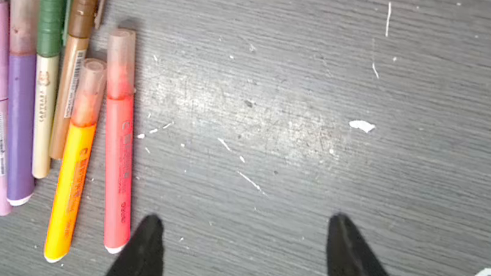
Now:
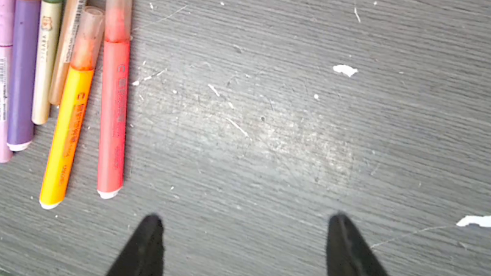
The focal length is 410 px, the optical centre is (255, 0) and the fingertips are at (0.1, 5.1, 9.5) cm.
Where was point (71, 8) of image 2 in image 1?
[69, 62]
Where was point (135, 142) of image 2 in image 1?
[142, 195]
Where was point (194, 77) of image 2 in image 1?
[203, 130]
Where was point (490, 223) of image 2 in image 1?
out of view
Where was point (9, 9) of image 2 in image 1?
[2, 63]
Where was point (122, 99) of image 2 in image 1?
[128, 154]
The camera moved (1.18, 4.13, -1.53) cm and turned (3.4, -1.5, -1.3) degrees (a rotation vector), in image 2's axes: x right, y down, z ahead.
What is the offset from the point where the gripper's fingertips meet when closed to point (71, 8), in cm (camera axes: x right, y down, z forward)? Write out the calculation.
Match in image 1: (69, 62)
Lens distortion: small
With the camera's turn undone = (69, 62) rotated by (-3.4, 1.5, 1.3) degrees = (78, 82)
Parallax in y = 82 − 8 = 74 px
Pixels from centre = 82 − 0 = 82 px
Depth = (focal length × move down − pixels from centre × move ahead) / parallax = (410 × 4.13 − 82 × (-1.53)) / 74 = (1693.3 − (-125.46)) / 74 = 1818.76 / 74 = 24.6 cm
Right of the camera = (x − centre x) × depth / focal length = (71 − 255) × 24.6 / 410 = -11.0 cm
Down from the camera = (y − centre y) × depth / focal length = (8 − 0) × 24.6 / 410 = 0.5 cm
From the fingertips = (right, down, depth) − fingertips = (-11.0, 0.5, 24.6) − (0.1, 5.1, 9.5) = (-11.1, -4.6, 15.1) cm
Would closing now pinch that exact spot? no
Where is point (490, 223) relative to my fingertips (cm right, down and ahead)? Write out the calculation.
Match in image 1: out of view, so can't triangulate
Depth ≈ 22.5 cm
Right of the camera ≈ 12.9 cm
Down from the camera ≈ 11.5 cm
From the fingertips = (right, down, depth) − fingertips = (12.9, 11.5, 22.5) − (0.1, 5.1, 9.5) = (12.8, 6.4, 13.0) cm
Would closing now pinch that exact spot? no
